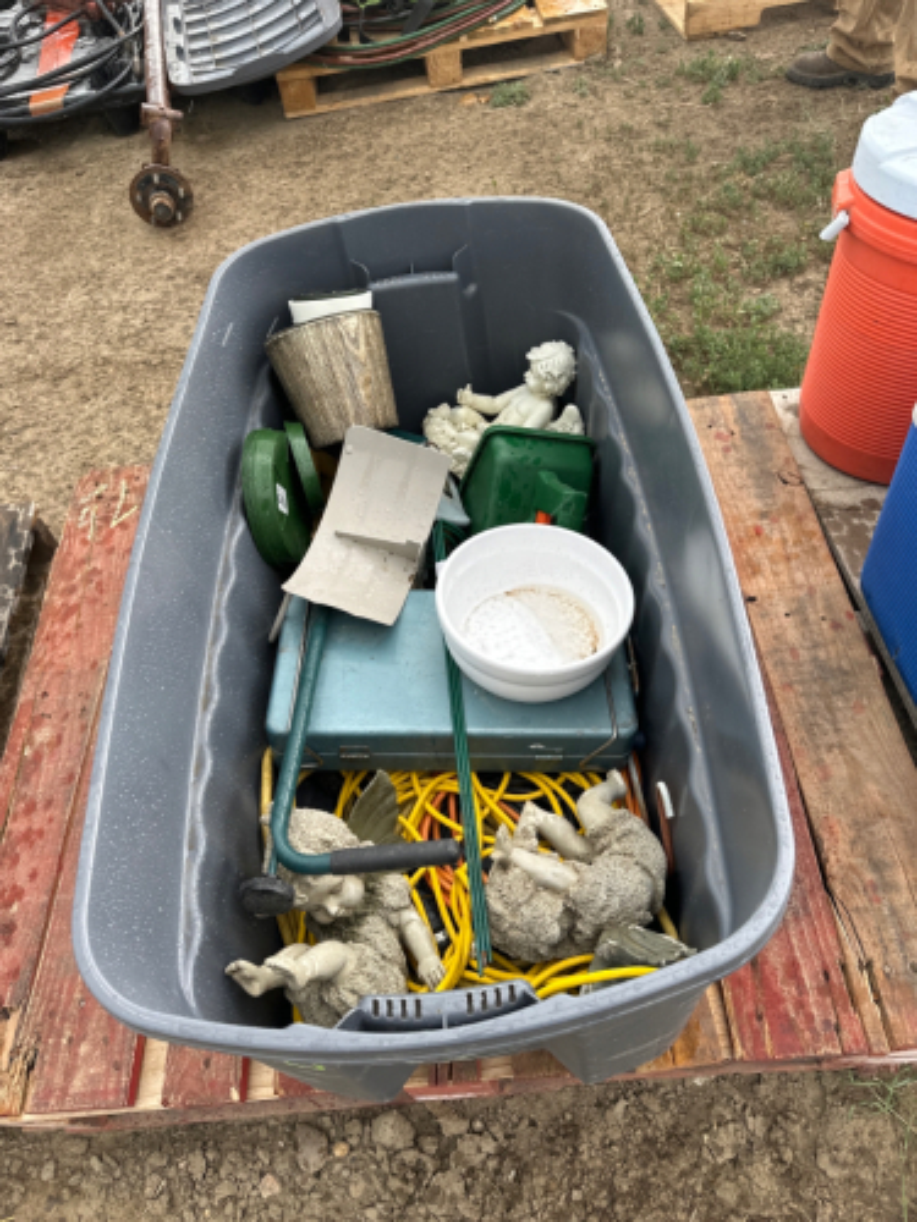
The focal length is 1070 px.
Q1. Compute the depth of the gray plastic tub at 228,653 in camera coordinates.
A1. 43.9 inches

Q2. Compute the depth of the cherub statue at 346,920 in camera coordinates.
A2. 40.3 inches

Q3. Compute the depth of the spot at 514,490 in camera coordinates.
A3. 50.6 inches

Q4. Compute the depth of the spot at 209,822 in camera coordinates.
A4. 39.6 inches

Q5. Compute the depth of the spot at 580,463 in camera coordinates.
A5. 51.1 inches

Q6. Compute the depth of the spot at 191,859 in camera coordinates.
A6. 38.4 inches

